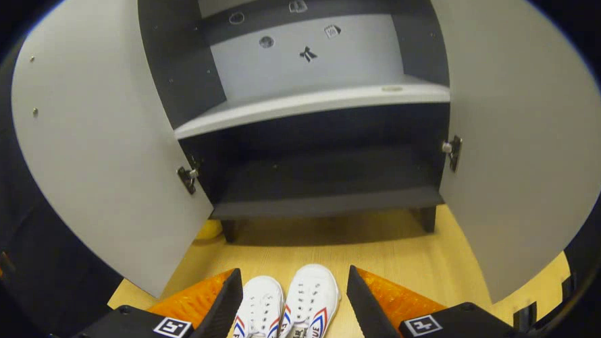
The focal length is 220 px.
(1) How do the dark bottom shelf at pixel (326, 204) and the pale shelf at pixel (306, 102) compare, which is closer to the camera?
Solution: The pale shelf sits closer.
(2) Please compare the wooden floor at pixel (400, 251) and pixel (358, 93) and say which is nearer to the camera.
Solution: Pixel (358, 93), it seems.
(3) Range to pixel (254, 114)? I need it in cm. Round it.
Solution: The camera is 30 cm from pixel (254, 114).
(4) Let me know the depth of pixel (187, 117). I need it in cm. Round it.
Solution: Looks like 38 cm.
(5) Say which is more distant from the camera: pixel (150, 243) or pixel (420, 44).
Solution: Pixel (420, 44).
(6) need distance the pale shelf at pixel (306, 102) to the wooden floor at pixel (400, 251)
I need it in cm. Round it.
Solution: 36 cm
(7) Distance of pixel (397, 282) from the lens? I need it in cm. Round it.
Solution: Around 30 cm.
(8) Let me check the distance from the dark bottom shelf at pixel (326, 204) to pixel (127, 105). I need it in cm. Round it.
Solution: About 38 cm, straight-line.
